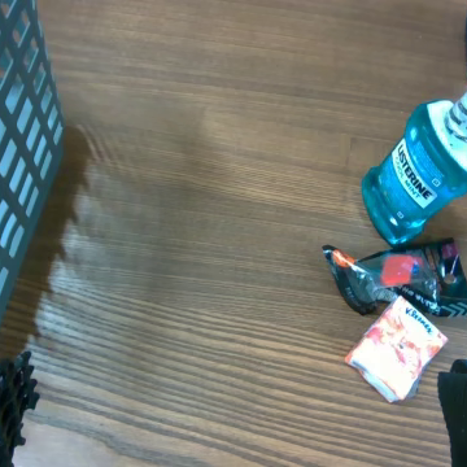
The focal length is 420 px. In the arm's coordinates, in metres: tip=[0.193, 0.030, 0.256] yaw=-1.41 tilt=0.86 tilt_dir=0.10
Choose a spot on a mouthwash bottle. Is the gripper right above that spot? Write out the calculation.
Mouthwash bottle: pixel (435, 164)
Where the gripper would land: (211, 406)
Gap right in the image ≈ 0.162 m
Gap up in the image ≈ 0.167 m
Image right, in the arm's axes = (cos(yaw), sin(yaw)) = (cos(-1.41), sin(-1.41)) = (0.160, -0.987)
Image up, in the arm's axes = (-sin(yaw), cos(yaw)) = (0.987, 0.160)
Move = gap right * image right + gap up * image up = 0.162 * (0.160, -0.987) + 0.167 * (0.987, 0.160) = (0.191, -0.133) m
Target = tip + move = (0.193, 0.030) + (0.191, -0.133) = (0.384, -0.103) m
Length of the move = sqrt(0.191^2 + (-0.133)^2) = 0.233 m
Lined up (within 0.02 m)? 0.233 >= 0.02, so no
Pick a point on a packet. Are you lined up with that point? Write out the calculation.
Packet: pixel (397, 348)
Where the gripper would land: (211, 406)
Gap right in the image ≈ 0.151 m
Gap up in the image ≈ 0.044 m
Image right, in the arm's axes = (cos(yaw), sin(yaw)) = (cos(-1.41), sin(-1.41)) = (0.160, -0.987)
Image up, in the arm's axes = (-sin(yaw), cos(yaw)) = (0.987, 0.160)
Move = gap right * image right + gap up * image up = 0.151 * (0.160, -0.987) + 0.044 * (0.987, 0.160) = (0.068, -0.142) m
Target = tip + move = (0.193, 0.030) + (0.068, -0.142) = (0.261, -0.112) m
Length of the move = sqrt(0.068^2 + (-0.142)^2) = 0.157 m
Lined up (within 0.02 m)? 0.157 >= 0.02, so no
